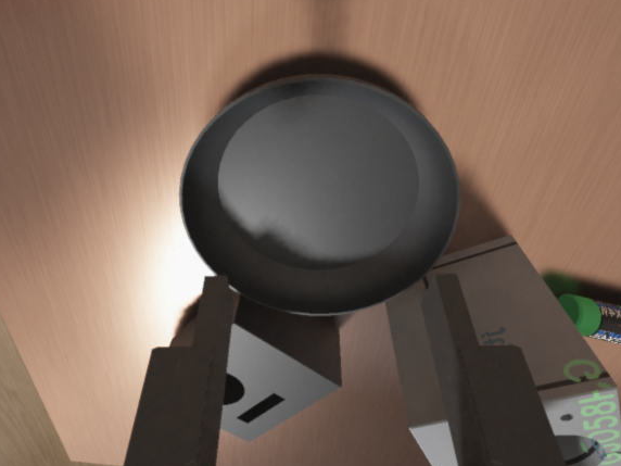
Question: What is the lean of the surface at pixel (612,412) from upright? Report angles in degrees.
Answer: about 90°

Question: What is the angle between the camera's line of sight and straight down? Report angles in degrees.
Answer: about 36°

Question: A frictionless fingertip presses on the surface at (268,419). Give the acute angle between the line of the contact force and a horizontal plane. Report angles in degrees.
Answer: about 90°

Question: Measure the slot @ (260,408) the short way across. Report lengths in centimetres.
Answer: about 0.8 cm

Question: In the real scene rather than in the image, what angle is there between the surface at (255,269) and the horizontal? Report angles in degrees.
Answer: about 52°

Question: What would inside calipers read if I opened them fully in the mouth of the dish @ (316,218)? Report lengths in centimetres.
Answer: about 10.9 cm

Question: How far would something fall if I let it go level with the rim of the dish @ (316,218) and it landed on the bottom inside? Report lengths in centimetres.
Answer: about 2.0 cm

